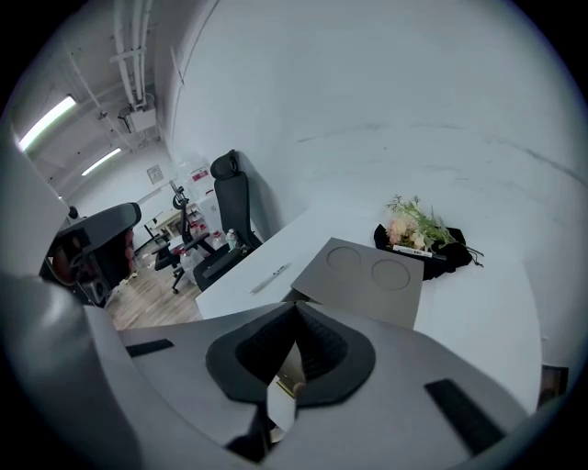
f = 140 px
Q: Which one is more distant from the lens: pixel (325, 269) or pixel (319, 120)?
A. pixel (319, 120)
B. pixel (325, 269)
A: A.
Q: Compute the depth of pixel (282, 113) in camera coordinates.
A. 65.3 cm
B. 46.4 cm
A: B.
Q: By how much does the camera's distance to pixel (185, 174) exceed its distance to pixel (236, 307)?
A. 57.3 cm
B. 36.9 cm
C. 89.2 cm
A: C.
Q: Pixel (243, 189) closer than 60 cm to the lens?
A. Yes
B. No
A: B.
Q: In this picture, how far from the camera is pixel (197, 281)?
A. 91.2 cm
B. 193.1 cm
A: A.
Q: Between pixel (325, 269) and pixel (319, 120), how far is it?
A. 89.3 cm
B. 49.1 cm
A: B.
